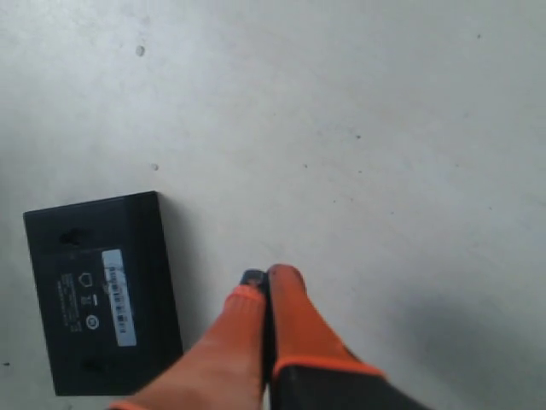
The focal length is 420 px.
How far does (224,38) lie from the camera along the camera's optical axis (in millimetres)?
179

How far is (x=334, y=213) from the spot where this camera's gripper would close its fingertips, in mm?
61

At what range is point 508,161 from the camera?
0.15 metres

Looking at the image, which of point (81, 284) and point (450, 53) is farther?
point (81, 284)

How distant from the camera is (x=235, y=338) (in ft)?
0.26

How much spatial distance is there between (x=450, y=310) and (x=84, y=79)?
187mm

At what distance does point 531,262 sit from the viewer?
0.15 metres

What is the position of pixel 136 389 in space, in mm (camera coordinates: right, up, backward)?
(-56, -83, -175)

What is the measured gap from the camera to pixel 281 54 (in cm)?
17.2

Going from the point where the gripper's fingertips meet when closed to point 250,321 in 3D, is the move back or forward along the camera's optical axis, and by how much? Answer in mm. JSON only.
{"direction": "back", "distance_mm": 34}

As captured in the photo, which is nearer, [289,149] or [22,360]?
[289,149]

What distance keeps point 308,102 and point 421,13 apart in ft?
0.17

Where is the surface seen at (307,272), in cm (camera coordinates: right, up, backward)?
(1.5, -3.6, -17.6)

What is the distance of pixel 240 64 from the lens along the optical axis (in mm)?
178

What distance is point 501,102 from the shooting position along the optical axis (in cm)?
15.2

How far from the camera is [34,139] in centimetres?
20.8

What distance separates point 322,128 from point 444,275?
74 millimetres

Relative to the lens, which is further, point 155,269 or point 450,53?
point 155,269

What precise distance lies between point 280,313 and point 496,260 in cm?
10.5

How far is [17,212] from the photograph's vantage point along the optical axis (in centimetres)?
21.4

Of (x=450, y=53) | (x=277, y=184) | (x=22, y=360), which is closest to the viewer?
(x=450, y=53)

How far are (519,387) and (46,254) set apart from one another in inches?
7.68

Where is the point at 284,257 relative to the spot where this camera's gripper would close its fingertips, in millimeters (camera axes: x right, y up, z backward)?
(6, 2, -58)

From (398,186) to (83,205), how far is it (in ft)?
0.42

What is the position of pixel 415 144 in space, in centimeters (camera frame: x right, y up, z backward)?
(5.5, 1.6, -16.1)

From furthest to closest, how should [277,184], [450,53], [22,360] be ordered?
1. [22,360]
2. [277,184]
3. [450,53]

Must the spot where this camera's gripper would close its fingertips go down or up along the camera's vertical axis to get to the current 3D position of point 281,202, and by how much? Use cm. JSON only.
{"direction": "up", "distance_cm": 2.6}
